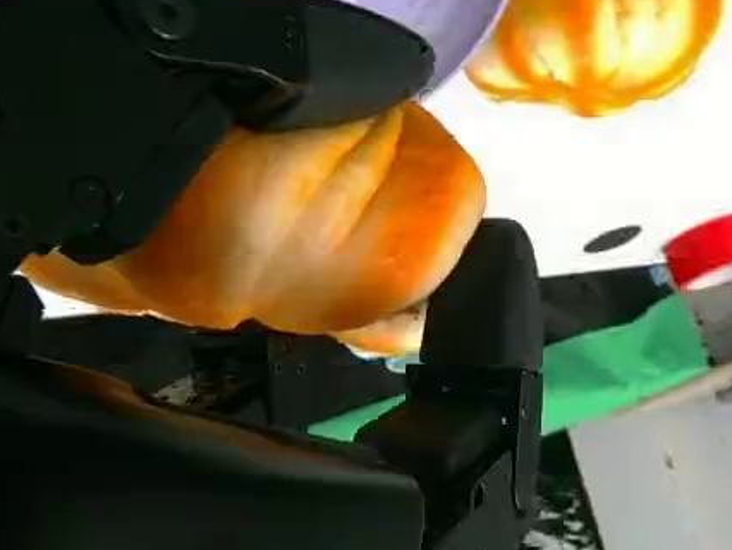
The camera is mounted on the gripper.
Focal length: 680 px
the spot at column 701, row 220 or the spot at column 636, row 418 nearer camera:
The spot at column 701, row 220.
depth to the spot at column 617, row 323:
92.8 centimetres.
the spot at column 681, row 535 minus the spot at column 545, row 198 depth:
174.0 centimetres.
sensor-to-spot at column 660, row 495 distance:
228.5 centimetres.
the spot at column 629, row 73 depth estimate:
26.4 centimetres.
the spot at column 629, row 73 to the spot at column 660, row 495 dist:
239.8 centimetres.
dist the spot at column 681, row 535 to the spot at column 636, row 418:
43.1 centimetres.
